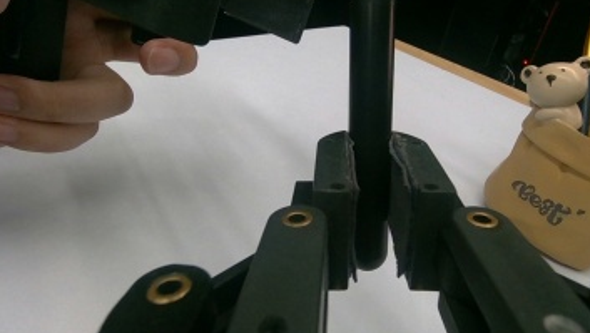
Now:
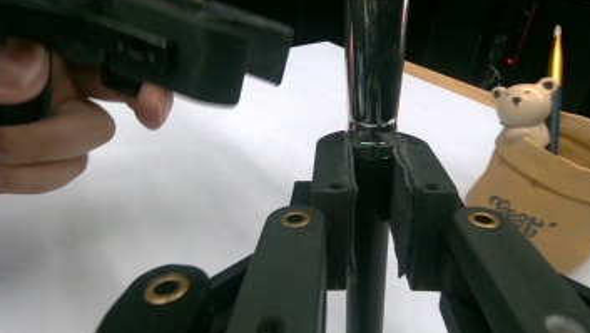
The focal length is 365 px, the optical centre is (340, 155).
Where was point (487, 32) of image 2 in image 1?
[504, 31]
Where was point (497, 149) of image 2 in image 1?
[524, 132]
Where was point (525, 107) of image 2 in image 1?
[560, 86]
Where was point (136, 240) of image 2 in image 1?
[143, 205]
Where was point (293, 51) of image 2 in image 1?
[309, 33]
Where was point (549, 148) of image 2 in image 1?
[581, 131]
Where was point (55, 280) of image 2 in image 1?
[60, 239]
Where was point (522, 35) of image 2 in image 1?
[539, 36]
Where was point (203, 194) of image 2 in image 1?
[213, 165]
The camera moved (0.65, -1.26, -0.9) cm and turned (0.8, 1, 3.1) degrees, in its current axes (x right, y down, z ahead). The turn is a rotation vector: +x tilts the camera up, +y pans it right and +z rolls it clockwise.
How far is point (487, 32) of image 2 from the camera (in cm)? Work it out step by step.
Match in image 1: (504, 31)
Lens distortion: small
Without the rotation = (504, 31) rotated by (-0.8, -1, -3.1) degrees = (489, 29)
Disparity in y = 29 − 32 = -3 px, too small to triangulate
Depth ≈ 177.4 cm
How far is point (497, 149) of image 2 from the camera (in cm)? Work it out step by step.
Match in image 1: (524, 132)
Lens distortion: small
Without the rotation = (524, 132) rotated by (-0.8, -1, -3.1) degrees = (515, 128)
Disparity in y = 128 − 149 = -21 px
Pixels from centre = 128 − 155 = -27 px
Depth = (focal length × move down − pixels from centre × move ahead) ÷ disparity = (365 × (-1.26) − (-27) × (-0.9)) ÷ (-21) = (-459.9 − 24.3) ÷ (-21) = -484.2 ÷ (-21) = 23.1 cm
